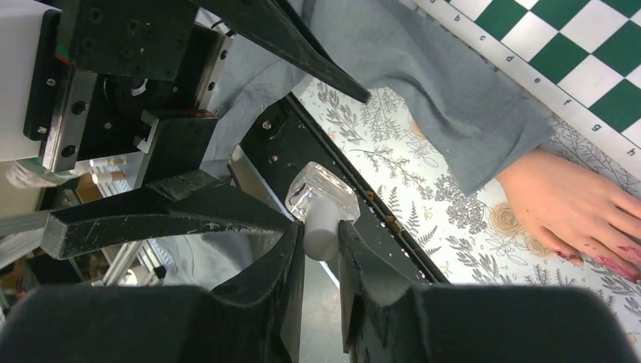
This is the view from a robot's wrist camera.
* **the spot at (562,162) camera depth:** 0.313 m.
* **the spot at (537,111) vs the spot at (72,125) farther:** The spot at (537,111).
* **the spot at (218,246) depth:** 0.512 m.
